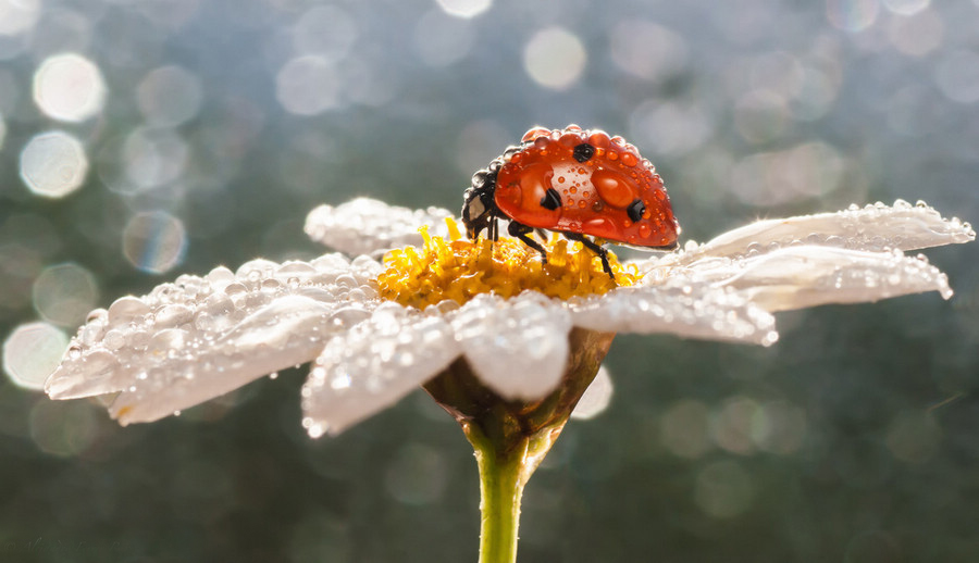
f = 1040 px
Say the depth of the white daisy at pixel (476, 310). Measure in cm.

3.1cm

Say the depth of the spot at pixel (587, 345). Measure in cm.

3.5cm

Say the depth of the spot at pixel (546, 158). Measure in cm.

3.8cm

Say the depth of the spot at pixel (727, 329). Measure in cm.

2.8cm

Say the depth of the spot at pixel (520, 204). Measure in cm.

3.8cm

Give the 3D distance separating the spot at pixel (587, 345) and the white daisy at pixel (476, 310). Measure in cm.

0.6cm

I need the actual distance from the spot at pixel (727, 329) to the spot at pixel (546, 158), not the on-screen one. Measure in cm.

1.3cm

